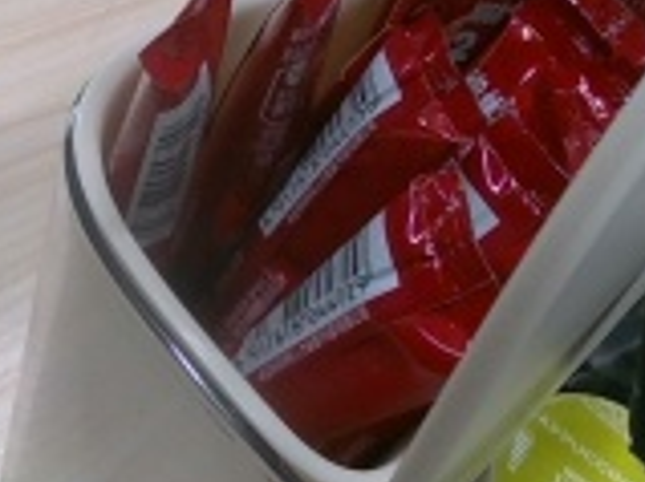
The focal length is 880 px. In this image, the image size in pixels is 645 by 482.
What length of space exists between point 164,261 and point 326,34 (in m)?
0.04

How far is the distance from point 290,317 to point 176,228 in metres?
0.03

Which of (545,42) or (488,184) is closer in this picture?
(488,184)

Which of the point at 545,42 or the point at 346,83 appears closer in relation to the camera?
the point at 346,83

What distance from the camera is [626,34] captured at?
17.0 cm

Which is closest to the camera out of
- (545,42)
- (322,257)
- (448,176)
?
(448,176)

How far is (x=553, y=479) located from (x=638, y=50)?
0.08m

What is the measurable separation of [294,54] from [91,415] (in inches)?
2.48

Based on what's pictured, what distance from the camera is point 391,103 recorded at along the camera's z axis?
12.9 cm

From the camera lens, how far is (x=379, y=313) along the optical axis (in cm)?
11.1

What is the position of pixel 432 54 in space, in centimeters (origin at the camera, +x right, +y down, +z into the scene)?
(1.5, -2.7, 13.0)

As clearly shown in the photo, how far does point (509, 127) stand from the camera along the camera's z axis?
13.1 cm

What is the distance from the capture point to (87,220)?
11.0 cm

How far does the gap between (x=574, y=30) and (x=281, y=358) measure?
84mm

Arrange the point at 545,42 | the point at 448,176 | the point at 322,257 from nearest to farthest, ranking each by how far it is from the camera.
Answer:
1. the point at 448,176
2. the point at 322,257
3. the point at 545,42

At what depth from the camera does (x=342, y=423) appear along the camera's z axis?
11.9 cm

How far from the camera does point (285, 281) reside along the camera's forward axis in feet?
0.47

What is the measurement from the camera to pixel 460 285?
0.11 meters

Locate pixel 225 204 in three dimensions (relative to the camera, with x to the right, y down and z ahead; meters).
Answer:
(-0.017, -0.006, 0.149)

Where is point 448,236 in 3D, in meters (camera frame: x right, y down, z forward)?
(0.015, 0.000, 0.109)

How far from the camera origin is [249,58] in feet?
0.44
